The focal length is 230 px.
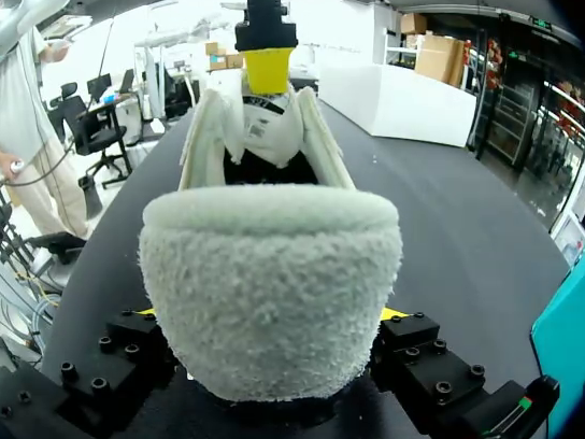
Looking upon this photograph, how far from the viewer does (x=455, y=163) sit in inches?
14.16

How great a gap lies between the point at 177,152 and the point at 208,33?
156.2 centimetres

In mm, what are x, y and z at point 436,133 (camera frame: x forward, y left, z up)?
(413, -327, 191)

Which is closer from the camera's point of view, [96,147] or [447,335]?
[447,335]

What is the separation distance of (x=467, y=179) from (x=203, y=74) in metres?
4.223

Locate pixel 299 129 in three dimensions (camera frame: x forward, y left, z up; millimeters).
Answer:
(105, -4, 44)

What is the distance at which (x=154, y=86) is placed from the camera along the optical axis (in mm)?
1506

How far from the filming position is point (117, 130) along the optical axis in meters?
1.352

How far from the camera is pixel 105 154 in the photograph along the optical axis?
5.937 feet

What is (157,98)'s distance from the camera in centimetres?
159.1

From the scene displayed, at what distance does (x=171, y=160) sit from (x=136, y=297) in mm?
224

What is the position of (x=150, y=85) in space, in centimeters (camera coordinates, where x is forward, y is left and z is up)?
(148.1, 124.5, 121.4)

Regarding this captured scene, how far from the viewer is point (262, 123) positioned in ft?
0.342

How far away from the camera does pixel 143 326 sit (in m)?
0.063

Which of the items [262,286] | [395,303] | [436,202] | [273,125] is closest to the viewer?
[262,286]

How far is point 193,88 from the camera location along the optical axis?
10.762 feet

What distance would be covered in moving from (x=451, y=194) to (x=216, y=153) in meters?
0.305

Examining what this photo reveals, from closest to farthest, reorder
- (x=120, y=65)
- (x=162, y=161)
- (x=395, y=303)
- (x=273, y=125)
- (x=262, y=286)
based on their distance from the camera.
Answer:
(x=262, y=286)
(x=273, y=125)
(x=395, y=303)
(x=162, y=161)
(x=120, y=65)

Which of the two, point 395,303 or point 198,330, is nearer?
point 198,330

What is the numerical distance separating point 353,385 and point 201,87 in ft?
14.374

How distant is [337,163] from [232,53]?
4.185 meters

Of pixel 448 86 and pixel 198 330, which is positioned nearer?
pixel 198 330

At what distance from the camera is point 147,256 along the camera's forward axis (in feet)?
0.161
